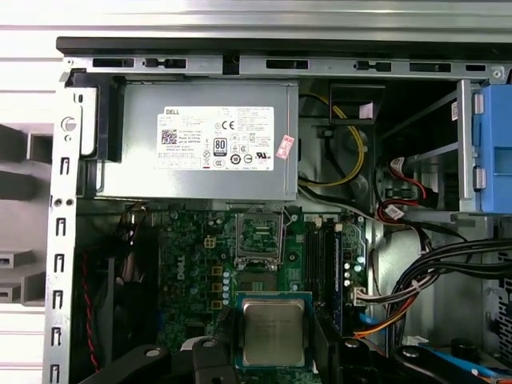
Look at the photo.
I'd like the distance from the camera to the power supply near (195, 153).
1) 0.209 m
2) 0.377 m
1
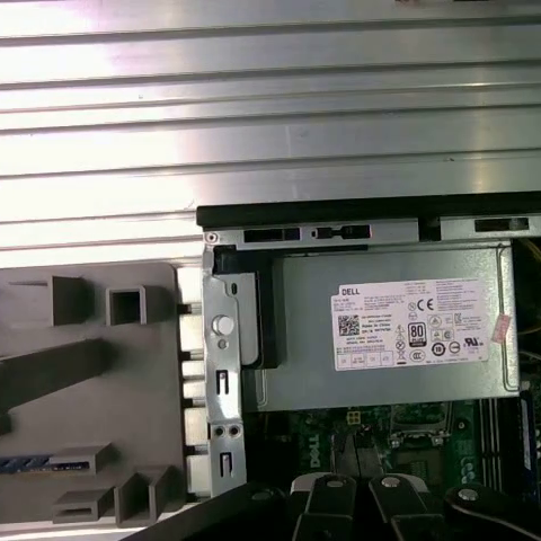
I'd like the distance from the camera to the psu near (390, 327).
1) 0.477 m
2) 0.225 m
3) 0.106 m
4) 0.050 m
2
